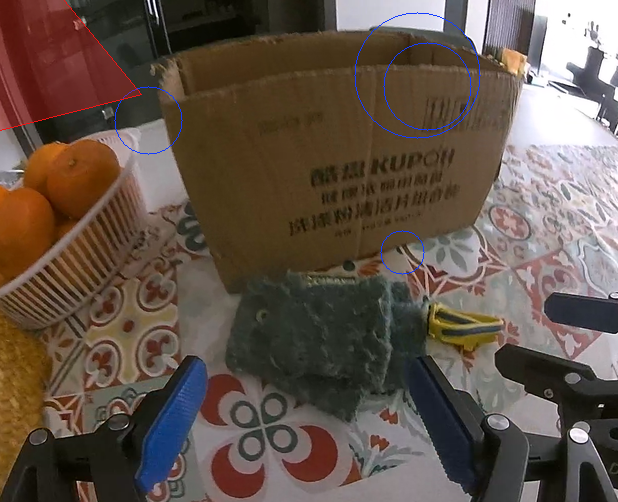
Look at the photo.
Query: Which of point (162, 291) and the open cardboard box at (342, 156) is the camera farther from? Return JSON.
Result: {"answer": "point (162, 291)"}
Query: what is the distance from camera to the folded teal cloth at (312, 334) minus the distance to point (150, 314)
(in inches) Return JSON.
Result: {"answer_in": -1.7}
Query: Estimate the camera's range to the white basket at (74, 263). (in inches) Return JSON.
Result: {"answer_in": 7.8}
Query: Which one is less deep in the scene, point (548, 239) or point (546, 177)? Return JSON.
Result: {"answer": "point (548, 239)"}
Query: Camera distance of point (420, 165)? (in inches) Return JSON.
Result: {"answer_in": 7.4}
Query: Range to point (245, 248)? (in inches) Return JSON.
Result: {"answer_in": 7.6}
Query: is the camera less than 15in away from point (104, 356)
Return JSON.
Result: {"answer": true}
